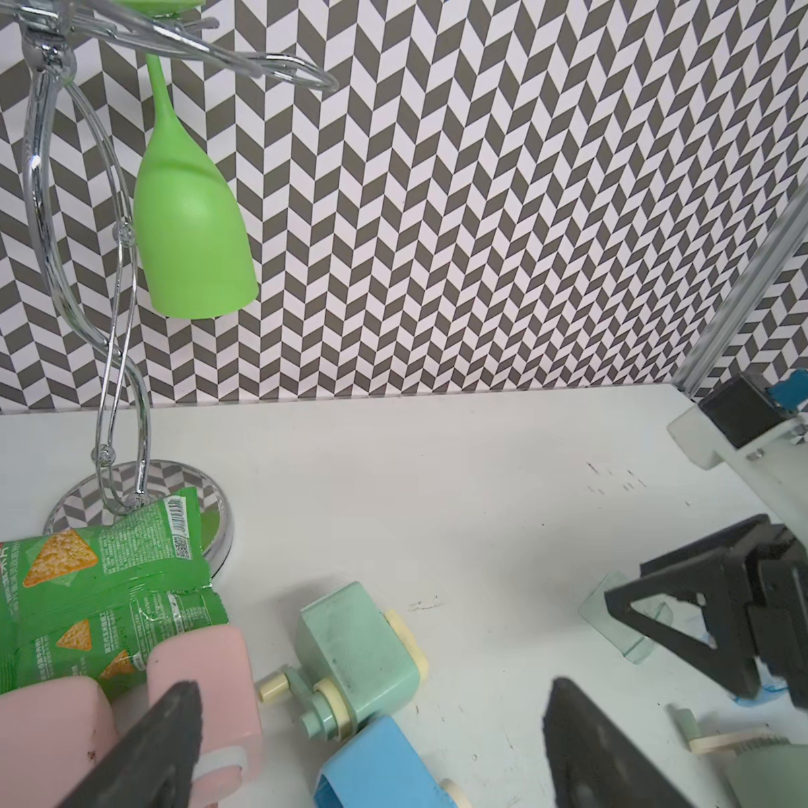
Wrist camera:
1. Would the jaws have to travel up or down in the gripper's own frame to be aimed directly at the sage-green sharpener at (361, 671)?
Down
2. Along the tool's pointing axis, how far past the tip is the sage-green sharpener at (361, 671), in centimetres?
13.8 cm
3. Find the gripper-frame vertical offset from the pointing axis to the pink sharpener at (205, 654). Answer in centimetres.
Down: 13.2 cm
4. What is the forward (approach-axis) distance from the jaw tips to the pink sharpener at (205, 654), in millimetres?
113 mm
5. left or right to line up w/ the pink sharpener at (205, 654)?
Left
